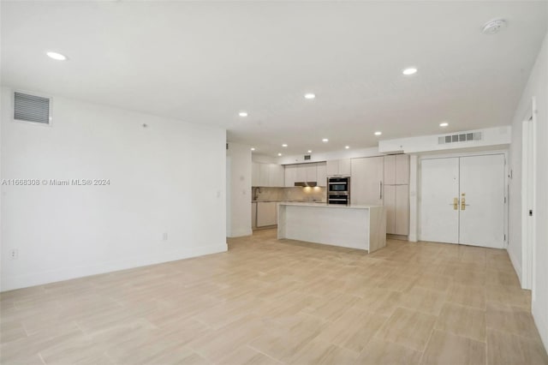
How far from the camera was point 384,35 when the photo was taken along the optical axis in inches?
90.0

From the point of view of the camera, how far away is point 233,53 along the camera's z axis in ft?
8.57

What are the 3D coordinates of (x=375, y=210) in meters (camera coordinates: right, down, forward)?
(2.26, 0.62, 5.87)

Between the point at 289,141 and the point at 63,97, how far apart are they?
4.93 m

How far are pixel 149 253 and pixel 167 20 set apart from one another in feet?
13.0

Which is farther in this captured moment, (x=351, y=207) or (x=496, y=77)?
(x=351, y=207)

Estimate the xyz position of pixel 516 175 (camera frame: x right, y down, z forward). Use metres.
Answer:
(3.87, -0.12, 4.21)

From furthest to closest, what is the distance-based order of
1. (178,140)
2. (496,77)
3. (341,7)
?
(178,140), (496,77), (341,7)

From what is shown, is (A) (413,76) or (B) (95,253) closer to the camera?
(A) (413,76)

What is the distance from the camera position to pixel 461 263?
16.1ft

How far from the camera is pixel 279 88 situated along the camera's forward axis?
11.6 ft

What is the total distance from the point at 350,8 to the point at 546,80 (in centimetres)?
191

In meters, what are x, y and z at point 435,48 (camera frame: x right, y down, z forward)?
(1.52, -1.27, 2.49)

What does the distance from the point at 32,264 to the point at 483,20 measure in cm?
578

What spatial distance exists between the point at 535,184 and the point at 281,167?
26.8ft

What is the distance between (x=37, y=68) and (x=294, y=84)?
3.00 m

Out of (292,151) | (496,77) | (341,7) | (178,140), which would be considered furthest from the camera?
(292,151)

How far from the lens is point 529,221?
3.53 metres

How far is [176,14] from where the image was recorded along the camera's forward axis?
2.04 meters

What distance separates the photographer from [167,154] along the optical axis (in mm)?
5031

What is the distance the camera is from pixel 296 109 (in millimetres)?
4453

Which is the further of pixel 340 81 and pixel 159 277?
pixel 159 277

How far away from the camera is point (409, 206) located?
7.23 m
